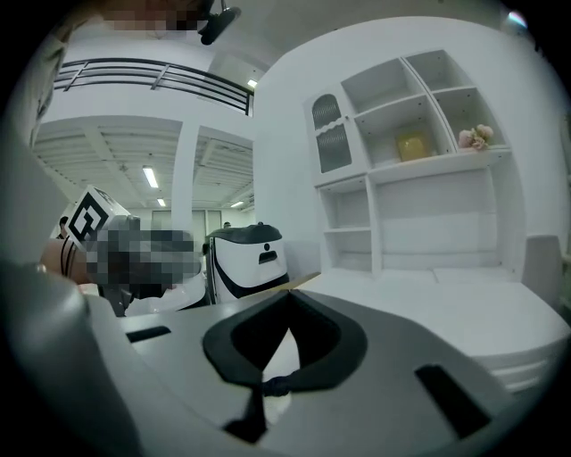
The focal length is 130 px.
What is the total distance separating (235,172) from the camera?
3065 millimetres

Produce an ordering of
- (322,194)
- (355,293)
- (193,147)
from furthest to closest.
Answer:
(193,147) → (322,194) → (355,293)

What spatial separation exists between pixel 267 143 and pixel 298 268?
147.6 centimetres

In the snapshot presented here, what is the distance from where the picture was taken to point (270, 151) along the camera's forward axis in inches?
56.94

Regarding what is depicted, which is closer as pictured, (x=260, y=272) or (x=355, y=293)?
(x=355, y=293)

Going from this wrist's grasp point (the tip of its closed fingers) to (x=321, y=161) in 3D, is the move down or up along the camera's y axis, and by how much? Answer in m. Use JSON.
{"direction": "up", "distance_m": 0.412}

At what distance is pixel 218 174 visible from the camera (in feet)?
9.817

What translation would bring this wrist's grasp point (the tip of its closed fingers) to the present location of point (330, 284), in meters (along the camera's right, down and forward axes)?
(0.202, 0.216, 0.474)

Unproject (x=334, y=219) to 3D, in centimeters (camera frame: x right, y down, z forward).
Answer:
(28.8, -4.4, 82.4)

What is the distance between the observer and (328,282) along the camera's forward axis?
0.602m

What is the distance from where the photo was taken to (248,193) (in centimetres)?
443.8

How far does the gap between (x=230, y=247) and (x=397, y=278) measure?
967mm

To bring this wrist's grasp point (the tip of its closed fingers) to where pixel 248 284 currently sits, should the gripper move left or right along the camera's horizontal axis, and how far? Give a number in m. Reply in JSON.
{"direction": "left", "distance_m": 0.248}

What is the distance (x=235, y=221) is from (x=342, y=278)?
5059mm

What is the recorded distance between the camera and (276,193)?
1393 millimetres

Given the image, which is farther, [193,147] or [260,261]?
[193,147]

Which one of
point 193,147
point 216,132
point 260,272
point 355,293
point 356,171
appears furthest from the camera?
point 216,132

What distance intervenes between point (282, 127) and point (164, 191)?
3.871 metres

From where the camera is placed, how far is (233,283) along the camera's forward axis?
79.1cm

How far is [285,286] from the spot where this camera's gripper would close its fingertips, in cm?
74.0

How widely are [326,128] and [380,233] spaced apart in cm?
65.0

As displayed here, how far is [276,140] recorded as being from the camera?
1365 millimetres

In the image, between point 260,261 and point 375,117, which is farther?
point 260,261

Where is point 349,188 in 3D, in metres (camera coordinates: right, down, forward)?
(0.358, -0.219, 0.739)

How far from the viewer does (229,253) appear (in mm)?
841

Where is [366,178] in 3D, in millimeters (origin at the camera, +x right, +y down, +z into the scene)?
(354, -218, 545)

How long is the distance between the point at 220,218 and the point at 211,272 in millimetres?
4899
